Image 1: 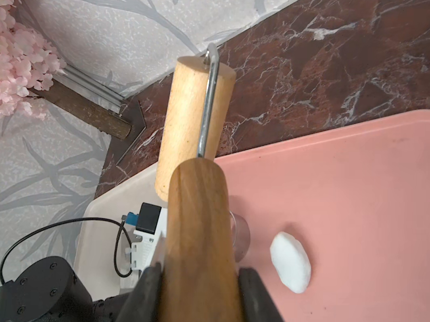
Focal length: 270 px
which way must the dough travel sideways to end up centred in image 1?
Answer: Left
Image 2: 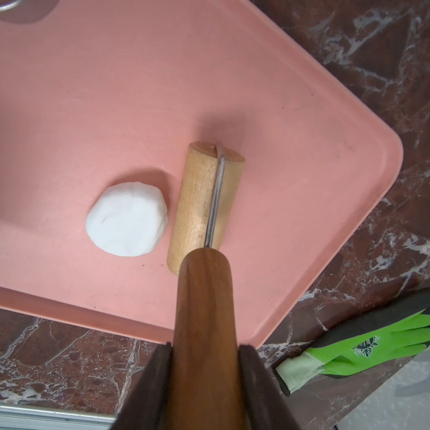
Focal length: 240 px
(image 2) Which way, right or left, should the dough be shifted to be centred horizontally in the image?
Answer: Right
